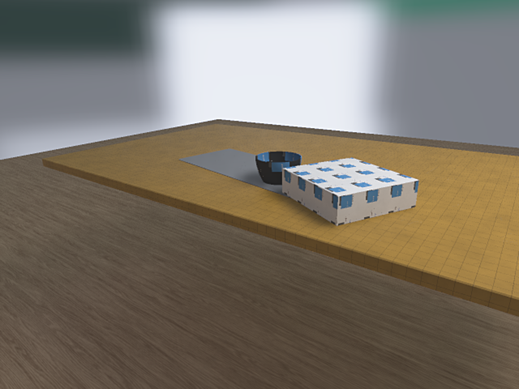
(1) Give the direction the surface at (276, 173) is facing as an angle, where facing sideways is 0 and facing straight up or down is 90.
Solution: 15°.
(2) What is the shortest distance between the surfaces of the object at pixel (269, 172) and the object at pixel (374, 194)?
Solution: 31 millimetres.
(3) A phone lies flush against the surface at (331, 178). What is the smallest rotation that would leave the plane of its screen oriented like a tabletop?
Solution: 0°.
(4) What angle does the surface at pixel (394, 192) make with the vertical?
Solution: 0°.
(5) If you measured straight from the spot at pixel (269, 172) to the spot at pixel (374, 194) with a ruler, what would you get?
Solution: 287 millimetres.
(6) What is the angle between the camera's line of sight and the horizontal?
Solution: 20°.
